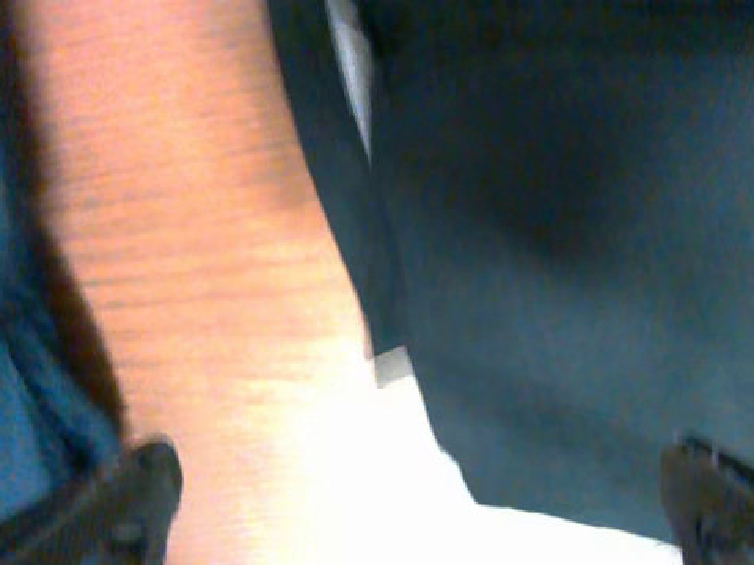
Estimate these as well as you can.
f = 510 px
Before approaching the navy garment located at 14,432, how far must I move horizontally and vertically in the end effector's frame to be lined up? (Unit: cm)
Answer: left: 13.5 / down: 4.7
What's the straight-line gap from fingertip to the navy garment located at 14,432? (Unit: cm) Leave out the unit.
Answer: 15.5
